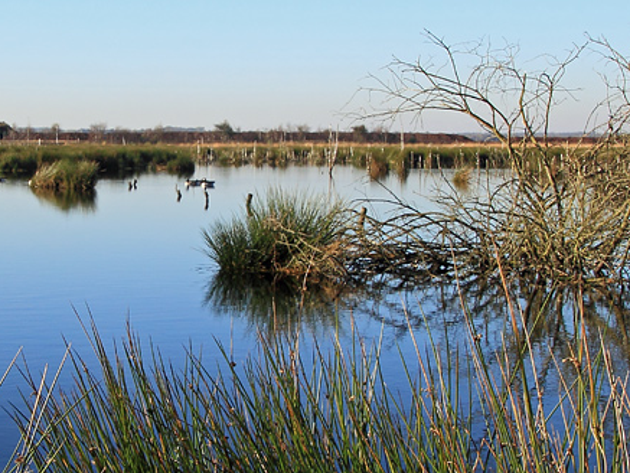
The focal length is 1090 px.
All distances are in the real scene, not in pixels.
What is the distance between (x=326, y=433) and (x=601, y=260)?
8.43 metres

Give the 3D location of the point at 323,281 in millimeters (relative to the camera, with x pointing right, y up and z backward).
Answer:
(85, -492, -11908)

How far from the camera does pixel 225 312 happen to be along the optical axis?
10142 mm

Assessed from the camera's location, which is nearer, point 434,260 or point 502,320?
point 502,320

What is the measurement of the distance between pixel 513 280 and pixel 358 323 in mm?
2347

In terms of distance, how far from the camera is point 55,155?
3607 cm

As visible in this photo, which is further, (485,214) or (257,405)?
(485,214)

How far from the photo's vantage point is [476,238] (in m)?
12.3

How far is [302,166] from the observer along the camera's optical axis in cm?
4757

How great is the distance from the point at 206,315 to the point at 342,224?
279 cm

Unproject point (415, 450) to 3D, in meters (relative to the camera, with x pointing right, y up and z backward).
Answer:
(0.26, -0.56, -2.90)

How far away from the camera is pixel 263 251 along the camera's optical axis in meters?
12.3

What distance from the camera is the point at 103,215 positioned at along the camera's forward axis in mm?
20644

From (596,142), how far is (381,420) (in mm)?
8754

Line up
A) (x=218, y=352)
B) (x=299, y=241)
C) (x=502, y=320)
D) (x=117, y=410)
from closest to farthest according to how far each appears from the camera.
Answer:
1. (x=117, y=410)
2. (x=218, y=352)
3. (x=502, y=320)
4. (x=299, y=241)

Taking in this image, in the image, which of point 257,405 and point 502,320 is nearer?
point 257,405

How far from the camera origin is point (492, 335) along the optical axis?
898 cm

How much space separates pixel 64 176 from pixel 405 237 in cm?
1555

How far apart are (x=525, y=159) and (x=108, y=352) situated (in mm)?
4922

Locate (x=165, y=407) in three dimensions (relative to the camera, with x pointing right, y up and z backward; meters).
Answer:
(-0.41, -0.47, -2.97)

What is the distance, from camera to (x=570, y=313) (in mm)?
10424

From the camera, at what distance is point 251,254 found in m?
12.4

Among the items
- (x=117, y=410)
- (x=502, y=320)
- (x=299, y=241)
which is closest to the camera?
(x=117, y=410)
